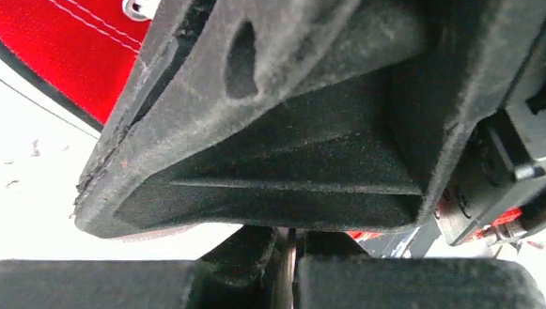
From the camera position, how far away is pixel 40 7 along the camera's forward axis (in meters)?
0.106

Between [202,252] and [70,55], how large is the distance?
0.124 metres

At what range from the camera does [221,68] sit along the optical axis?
1.96 inches

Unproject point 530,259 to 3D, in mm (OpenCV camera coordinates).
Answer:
(500, 206, 745)

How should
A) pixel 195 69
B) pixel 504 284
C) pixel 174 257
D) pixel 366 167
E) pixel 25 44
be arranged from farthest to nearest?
pixel 174 257
pixel 25 44
pixel 366 167
pixel 195 69
pixel 504 284

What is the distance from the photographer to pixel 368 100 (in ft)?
0.239

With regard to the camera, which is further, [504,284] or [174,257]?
[174,257]

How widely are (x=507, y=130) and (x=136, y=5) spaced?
105mm

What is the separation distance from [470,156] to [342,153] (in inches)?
1.08

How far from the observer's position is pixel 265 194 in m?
0.091

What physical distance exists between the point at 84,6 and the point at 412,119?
93 mm

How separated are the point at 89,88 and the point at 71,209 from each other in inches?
2.27

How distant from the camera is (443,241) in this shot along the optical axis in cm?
48.7

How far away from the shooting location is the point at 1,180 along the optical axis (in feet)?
0.460

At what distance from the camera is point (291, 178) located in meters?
0.082

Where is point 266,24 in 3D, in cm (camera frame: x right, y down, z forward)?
(-0.1, -1.3, 4.2)

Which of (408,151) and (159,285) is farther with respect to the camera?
(408,151)

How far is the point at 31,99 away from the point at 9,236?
0.156ft

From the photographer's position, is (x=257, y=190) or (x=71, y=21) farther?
(x=71, y=21)

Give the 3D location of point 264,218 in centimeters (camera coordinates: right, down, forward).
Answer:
(-0.2, 1.4, 9.3)

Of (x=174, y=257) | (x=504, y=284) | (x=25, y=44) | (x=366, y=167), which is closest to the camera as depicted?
(x=504, y=284)

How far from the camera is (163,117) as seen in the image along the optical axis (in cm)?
6.5

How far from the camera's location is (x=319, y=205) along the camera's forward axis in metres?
0.089
